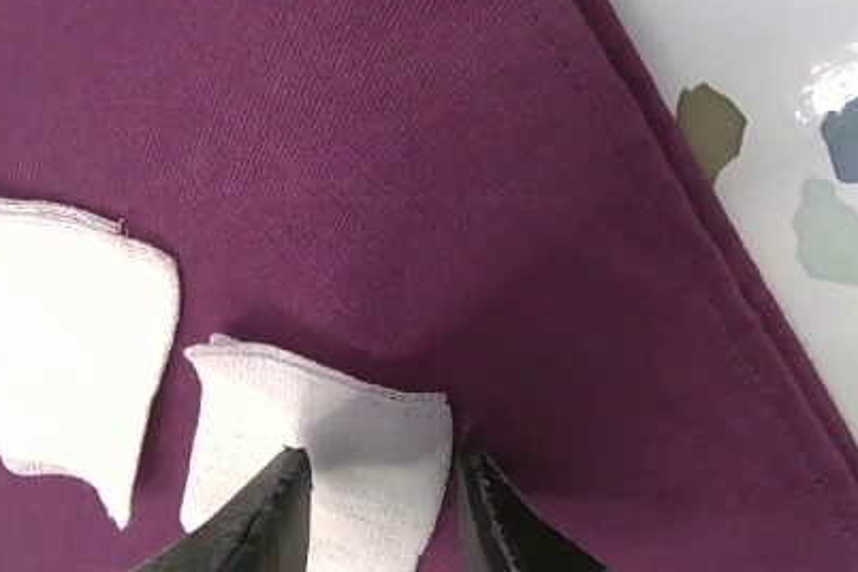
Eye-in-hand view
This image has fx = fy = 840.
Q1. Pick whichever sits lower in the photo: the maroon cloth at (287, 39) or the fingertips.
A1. The fingertips are lower in the photo.

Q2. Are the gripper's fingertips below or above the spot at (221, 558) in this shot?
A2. In the shot, the gripper's fingertips are above the spot at (221, 558).

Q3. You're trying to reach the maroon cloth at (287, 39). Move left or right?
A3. Left, as far as I can tell.

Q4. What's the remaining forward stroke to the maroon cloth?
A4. Looks like 2.7cm.

